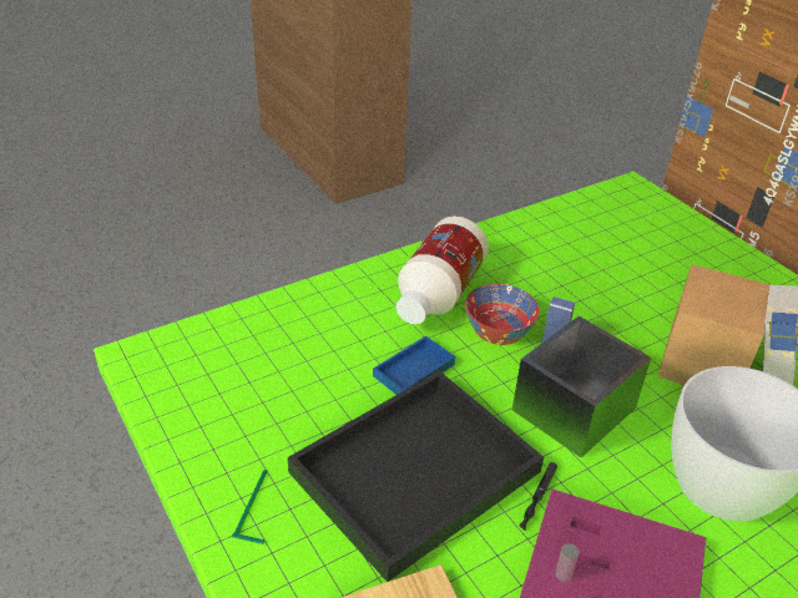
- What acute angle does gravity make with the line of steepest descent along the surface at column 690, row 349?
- ~0 deg
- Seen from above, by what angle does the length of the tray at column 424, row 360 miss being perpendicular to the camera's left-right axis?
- ~45 deg
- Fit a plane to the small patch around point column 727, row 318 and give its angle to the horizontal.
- ~1 deg
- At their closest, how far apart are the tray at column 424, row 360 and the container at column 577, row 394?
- ~3 inches
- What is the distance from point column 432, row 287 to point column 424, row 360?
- ~3 inches
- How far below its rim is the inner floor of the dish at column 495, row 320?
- ~1 inch
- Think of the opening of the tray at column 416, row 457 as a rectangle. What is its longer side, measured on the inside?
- ~6 inches
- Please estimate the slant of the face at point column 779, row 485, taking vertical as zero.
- ~3 deg
